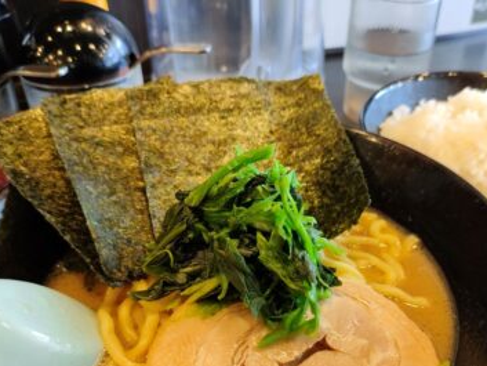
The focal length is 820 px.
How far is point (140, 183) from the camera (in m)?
0.343
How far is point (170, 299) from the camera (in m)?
0.329
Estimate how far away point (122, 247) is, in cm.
33.5
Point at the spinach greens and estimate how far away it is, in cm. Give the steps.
Position in the image: (246, 245)
Opposite edges: (171, 209), (329, 292)
Apparent span = √((329 - 171)² + (292 - 209)²) = 178 px
Physical span ≈ 6.8 cm
Depth = focal length · physical span / apparent span = 820 · 6.8 / 178 = 31.3 cm
